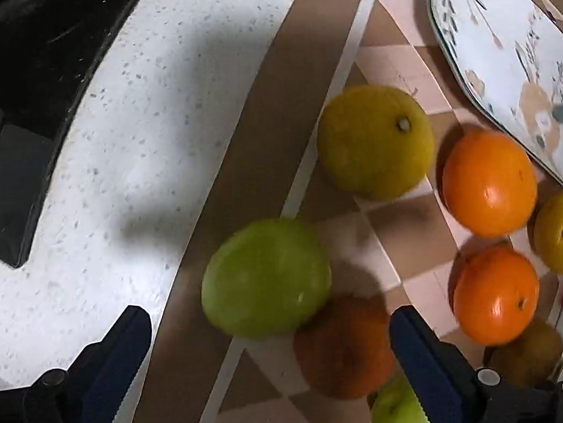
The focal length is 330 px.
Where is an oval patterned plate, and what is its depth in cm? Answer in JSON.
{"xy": [512, 61], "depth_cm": 18.6}
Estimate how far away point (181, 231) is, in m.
0.167
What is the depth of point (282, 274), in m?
0.129
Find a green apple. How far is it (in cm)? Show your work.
Pixel: (267, 279)
Edges: (201, 293), (328, 262)
Apparent span = √((328 − 201)² + (293 − 262)²) = 131 px
Actual span ≈ 5.6 cm
Distance from the camera = focal length × actual span ÷ apparent span = 330 × 5.6 ÷ 131 = 14.1 cm
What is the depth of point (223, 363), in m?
0.171
